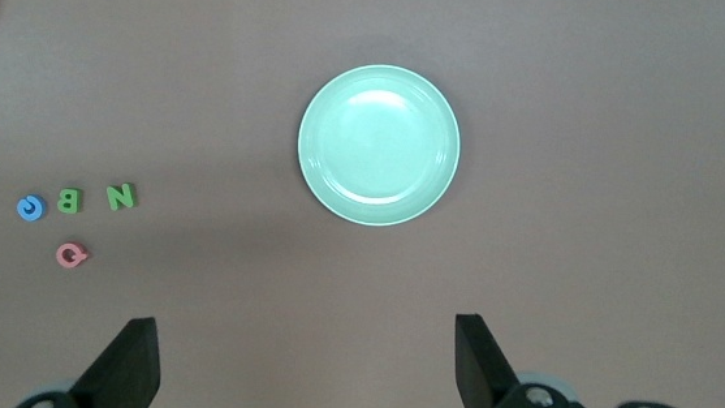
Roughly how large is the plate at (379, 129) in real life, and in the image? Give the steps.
True span ≈ 19.8 cm
Edge pixels: (298, 145), (458, 145)
Apparent span = 458 − 298 = 160 px
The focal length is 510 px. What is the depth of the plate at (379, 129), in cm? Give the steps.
Distance = focal length × true span / apparent span = 510 × 19.8 / 160 = 63.1 cm
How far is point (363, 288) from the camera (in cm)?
66.1
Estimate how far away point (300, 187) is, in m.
0.65
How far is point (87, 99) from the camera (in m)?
0.64
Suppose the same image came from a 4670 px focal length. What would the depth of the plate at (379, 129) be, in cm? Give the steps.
Distance = focal length × true span / apparent span = 4670 × 19.8 / 160 = 577.9 cm
